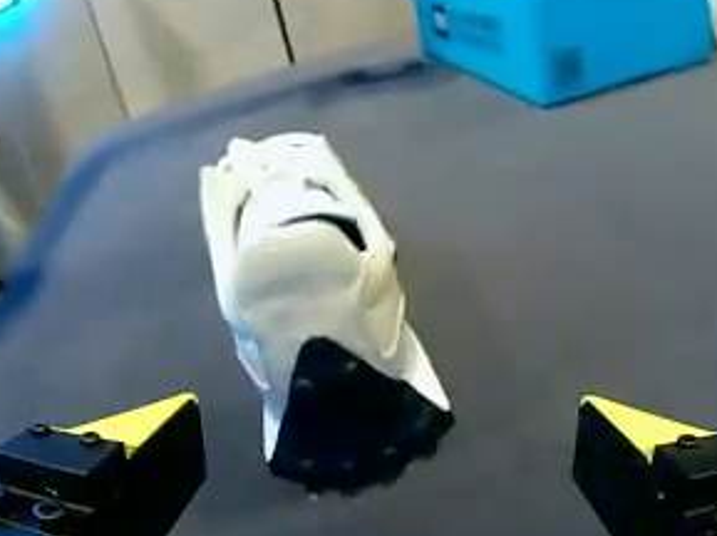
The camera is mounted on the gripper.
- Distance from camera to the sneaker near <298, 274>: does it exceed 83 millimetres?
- Yes
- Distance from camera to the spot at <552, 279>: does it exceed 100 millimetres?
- Yes
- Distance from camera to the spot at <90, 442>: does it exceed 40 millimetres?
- Yes
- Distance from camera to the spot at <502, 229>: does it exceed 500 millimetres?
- No
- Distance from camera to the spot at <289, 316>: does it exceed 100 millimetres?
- Yes
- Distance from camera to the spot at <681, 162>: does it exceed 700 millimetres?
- No
